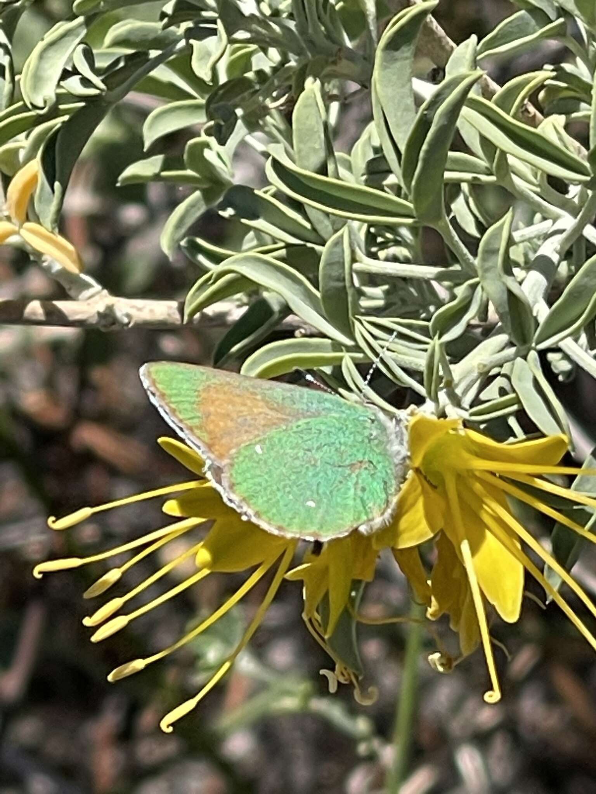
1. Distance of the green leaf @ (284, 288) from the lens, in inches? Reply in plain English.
The green leaf @ (284, 288) lies at roughly 4.1 inches from the camera.
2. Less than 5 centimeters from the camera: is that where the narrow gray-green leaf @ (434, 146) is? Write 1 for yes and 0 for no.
0
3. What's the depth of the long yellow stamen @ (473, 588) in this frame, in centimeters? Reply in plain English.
Measured from the camera, the long yellow stamen @ (473, 588) is 9.6 centimeters away.
